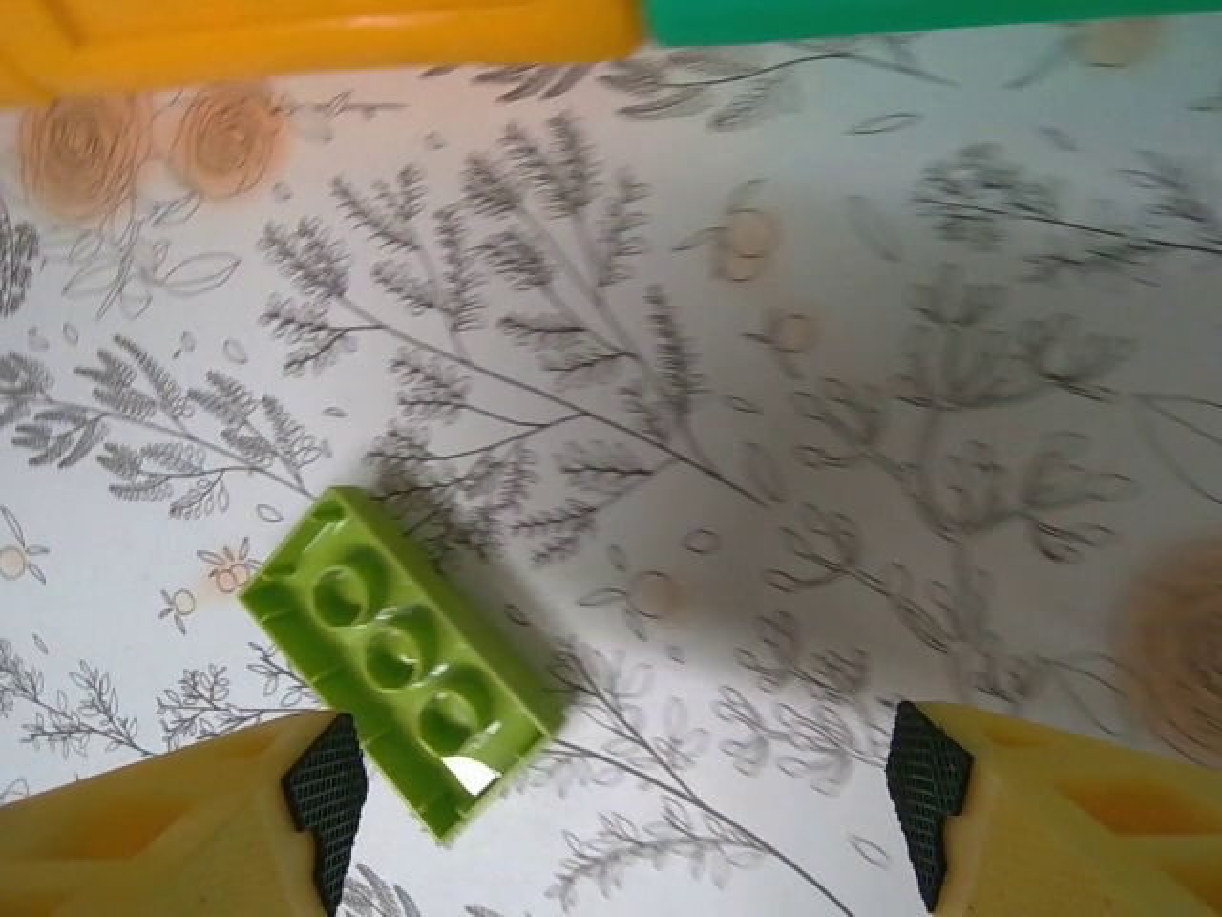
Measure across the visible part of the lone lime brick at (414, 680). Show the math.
Physical size ≈ 6.3 cm
Opposite edges: (281, 547), (509, 775)
Size in the image = √((509 - 281)² + (775 - 547)²) = 322 px
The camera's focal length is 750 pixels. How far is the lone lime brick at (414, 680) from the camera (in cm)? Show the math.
Depth = focal length · physical size / size in the image = 750 · 6.3 / 322 = 14.7 cm
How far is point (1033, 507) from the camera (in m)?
0.125
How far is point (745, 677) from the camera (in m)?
0.137
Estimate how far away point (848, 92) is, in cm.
13.4
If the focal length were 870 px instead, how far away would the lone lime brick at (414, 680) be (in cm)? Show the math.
Depth = focal length · physical size / size in the image = 870 · 6.3 / 322 = 17.0 cm
